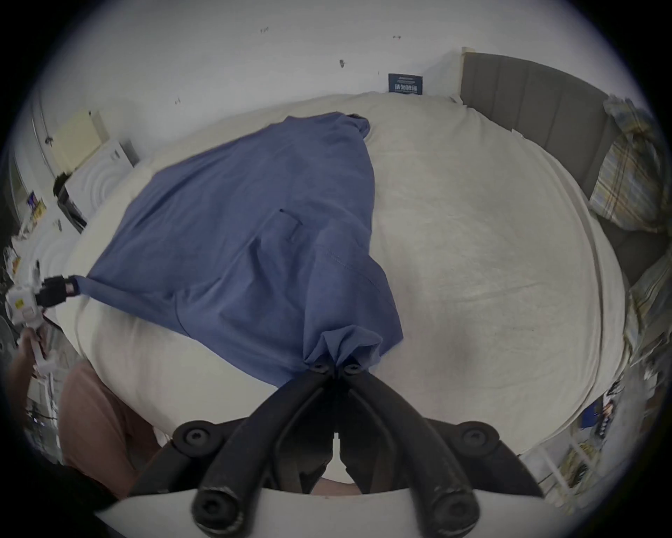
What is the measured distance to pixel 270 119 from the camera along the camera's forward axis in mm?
502

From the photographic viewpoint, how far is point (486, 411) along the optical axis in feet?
0.317

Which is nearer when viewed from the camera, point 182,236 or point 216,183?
point 182,236

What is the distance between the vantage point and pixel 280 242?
18.3 centimetres

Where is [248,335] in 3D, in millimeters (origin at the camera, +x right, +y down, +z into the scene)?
(-70, 53, 144)

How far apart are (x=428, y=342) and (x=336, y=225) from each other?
126 millimetres

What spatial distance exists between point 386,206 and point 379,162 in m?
0.101

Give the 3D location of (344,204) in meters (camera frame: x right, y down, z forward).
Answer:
(0.009, -0.067, 0.199)

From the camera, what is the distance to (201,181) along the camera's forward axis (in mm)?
294

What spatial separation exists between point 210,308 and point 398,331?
0.166m

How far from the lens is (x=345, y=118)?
11.98 inches

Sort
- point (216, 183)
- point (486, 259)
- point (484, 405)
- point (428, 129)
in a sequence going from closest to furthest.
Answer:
1. point (484, 405)
2. point (486, 259)
3. point (216, 183)
4. point (428, 129)

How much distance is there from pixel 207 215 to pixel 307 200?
15.2 centimetres

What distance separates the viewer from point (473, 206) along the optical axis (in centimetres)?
19.8

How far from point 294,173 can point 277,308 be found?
0.183 meters

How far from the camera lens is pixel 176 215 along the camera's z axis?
254 mm

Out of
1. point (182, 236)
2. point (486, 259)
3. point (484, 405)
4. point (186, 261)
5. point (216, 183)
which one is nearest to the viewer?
point (484, 405)

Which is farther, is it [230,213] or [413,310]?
[230,213]

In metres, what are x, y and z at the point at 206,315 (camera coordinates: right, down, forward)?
(-0.121, 0.043, 0.158)

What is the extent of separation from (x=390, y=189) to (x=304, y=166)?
0.120 metres

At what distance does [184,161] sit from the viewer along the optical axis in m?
0.396

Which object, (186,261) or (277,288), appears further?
(186,261)

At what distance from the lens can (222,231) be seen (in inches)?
8.51
